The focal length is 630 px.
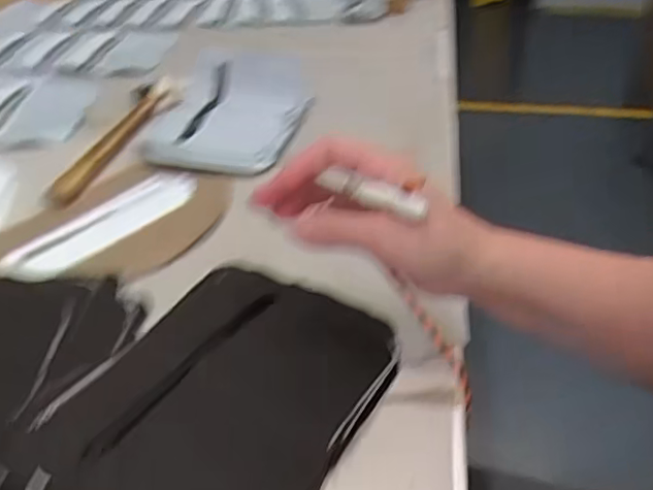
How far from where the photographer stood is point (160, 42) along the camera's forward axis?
1.103m

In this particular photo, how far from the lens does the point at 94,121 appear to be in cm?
78.5

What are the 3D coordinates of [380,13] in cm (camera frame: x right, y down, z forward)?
(10.1, -43.1, 118.0)

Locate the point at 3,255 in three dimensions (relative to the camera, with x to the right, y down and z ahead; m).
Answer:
(-0.265, 0.009, 0.533)

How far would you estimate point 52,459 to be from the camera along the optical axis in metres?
0.329

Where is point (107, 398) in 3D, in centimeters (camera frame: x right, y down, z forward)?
(-11.7, 8.3, 34.1)

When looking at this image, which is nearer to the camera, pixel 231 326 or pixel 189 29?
pixel 231 326

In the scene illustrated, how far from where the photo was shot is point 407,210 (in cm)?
34.7

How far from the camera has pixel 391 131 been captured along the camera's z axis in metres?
1.146

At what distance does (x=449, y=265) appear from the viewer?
361 mm

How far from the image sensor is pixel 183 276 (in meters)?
0.490

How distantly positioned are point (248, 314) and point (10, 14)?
1.146 m

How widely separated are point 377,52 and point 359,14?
5.87 inches

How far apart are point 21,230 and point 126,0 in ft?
2.906

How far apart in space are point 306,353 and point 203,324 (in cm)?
6.9

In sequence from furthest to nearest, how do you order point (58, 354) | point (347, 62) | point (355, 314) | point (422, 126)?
point (422, 126) → point (347, 62) → point (355, 314) → point (58, 354)

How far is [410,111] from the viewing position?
1.151m

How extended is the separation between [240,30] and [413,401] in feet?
3.096

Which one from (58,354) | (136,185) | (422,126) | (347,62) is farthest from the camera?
(422,126)

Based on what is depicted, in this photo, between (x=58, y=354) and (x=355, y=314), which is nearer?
(x=58, y=354)

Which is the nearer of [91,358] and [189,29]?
[91,358]

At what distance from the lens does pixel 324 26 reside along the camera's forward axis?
1179 mm

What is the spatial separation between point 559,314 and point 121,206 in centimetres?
42.0
